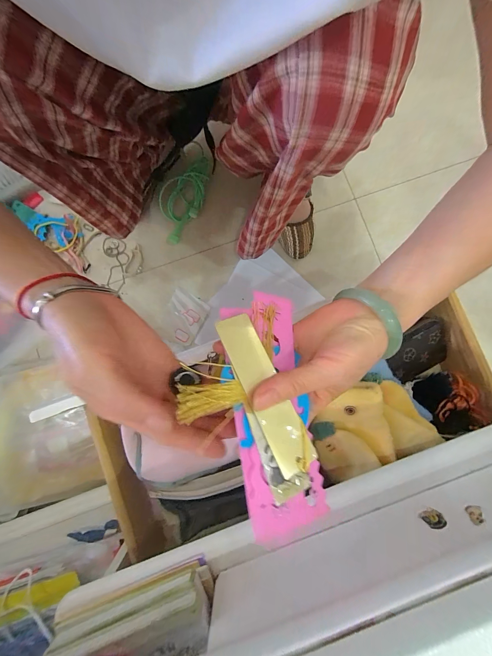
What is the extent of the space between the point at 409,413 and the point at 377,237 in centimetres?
43.6

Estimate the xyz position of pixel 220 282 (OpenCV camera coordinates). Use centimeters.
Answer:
(-5.8, -10.4, 57.0)

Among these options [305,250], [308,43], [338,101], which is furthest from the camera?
[305,250]

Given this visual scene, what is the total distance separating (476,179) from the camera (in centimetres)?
20.9

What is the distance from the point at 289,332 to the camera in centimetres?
21.9

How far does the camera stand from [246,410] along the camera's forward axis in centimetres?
17.6

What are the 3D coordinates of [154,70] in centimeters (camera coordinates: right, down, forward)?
(-6.4, -18.1, 17.5)

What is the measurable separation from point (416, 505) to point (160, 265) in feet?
1.88

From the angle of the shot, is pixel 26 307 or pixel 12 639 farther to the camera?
pixel 12 639

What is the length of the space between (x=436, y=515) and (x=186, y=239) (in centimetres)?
59.9

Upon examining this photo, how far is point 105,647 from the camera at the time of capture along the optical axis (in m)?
0.19

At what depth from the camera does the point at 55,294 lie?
0.549 ft

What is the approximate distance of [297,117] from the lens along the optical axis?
18.2 centimetres

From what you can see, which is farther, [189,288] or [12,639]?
[189,288]

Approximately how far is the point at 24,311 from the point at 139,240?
445mm

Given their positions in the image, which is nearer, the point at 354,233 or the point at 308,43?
the point at 308,43

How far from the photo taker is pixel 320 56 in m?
0.15

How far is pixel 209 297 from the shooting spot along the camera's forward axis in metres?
0.57

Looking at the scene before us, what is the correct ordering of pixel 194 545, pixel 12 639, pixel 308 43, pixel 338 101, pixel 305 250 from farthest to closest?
pixel 305 250
pixel 12 639
pixel 194 545
pixel 338 101
pixel 308 43

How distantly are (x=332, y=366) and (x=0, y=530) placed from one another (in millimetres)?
657

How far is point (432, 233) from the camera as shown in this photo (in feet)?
0.68

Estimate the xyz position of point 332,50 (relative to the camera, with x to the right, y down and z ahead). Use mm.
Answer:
(53, -171, 154)

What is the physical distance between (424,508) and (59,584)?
428 mm
